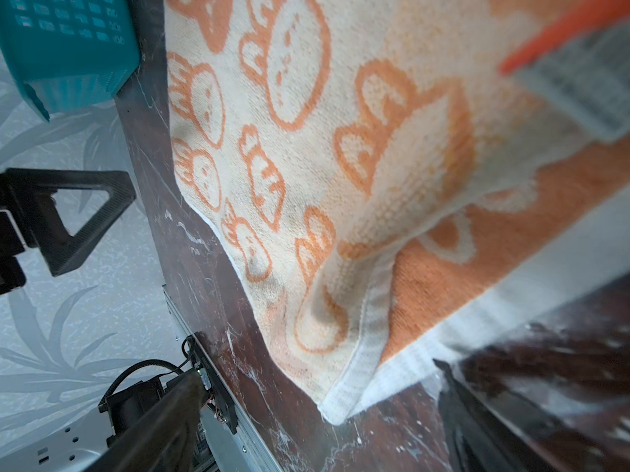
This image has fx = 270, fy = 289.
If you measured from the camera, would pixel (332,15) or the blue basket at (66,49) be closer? pixel (332,15)
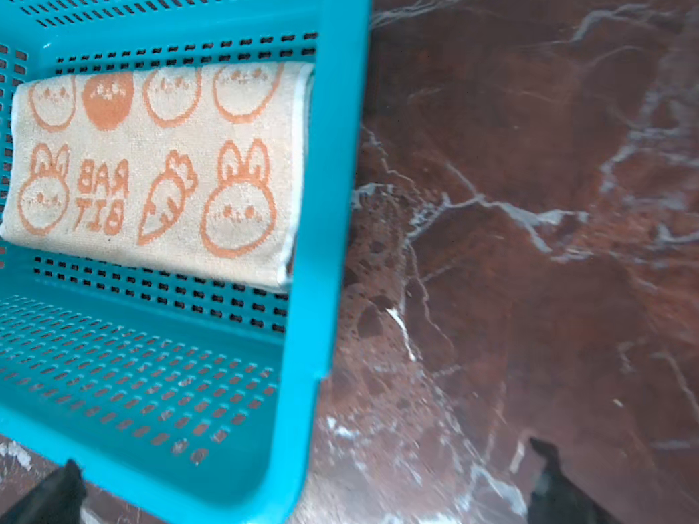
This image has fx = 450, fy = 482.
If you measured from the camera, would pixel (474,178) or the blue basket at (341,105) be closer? the blue basket at (341,105)
